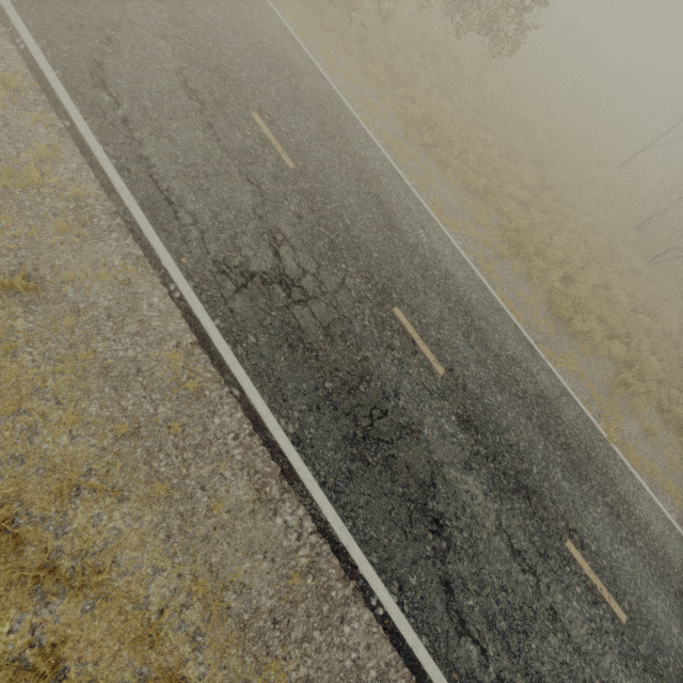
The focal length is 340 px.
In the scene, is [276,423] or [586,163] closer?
[276,423]

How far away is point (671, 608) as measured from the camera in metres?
7.31

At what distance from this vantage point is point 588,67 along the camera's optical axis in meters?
29.2

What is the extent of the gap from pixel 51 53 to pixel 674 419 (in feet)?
61.3

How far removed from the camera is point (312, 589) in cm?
491

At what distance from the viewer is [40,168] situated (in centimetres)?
577

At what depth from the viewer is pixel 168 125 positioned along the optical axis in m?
7.04

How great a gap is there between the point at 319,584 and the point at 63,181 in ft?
25.4

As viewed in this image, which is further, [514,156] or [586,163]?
[586,163]

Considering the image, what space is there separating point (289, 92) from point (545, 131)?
15.0 m

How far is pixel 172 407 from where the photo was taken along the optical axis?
202 inches

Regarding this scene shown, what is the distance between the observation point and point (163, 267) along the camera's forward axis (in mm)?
5844

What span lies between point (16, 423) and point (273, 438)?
3269 millimetres

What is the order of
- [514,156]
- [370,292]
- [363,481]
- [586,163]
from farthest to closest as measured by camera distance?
1. [586,163]
2. [514,156]
3. [370,292]
4. [363,481]

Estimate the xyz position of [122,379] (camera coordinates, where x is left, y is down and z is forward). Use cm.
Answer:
(322, 56, 501)

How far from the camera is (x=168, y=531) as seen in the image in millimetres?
4500

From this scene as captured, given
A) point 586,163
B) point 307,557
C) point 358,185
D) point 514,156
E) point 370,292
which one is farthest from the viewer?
point 586,163

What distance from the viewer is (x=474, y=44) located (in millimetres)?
17953

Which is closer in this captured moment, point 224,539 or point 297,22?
point 224,539

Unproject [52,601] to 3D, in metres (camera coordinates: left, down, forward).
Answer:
(3.24, 2.91, 3.83)

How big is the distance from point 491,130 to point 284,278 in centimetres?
1334

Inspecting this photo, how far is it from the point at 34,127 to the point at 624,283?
58.7 feet

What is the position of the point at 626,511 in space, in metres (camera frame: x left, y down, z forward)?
(-6.72, 4.01, 8.04)
